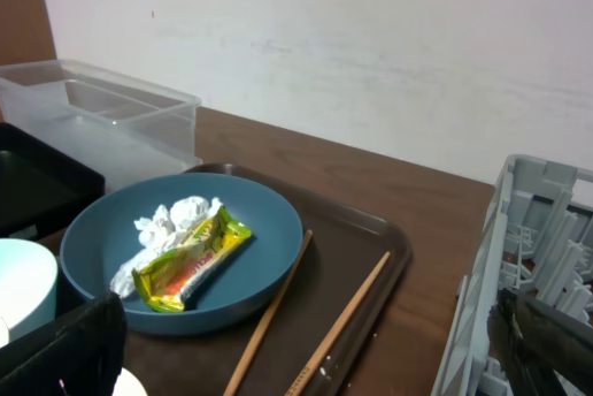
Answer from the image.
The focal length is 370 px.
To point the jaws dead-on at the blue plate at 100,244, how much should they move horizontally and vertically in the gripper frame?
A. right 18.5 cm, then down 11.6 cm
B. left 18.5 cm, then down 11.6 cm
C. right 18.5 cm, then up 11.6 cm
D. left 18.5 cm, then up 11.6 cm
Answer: B
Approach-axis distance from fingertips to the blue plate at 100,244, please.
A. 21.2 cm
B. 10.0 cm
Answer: A
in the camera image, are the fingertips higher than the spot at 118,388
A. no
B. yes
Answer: B
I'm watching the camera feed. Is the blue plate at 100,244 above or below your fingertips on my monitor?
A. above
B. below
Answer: A
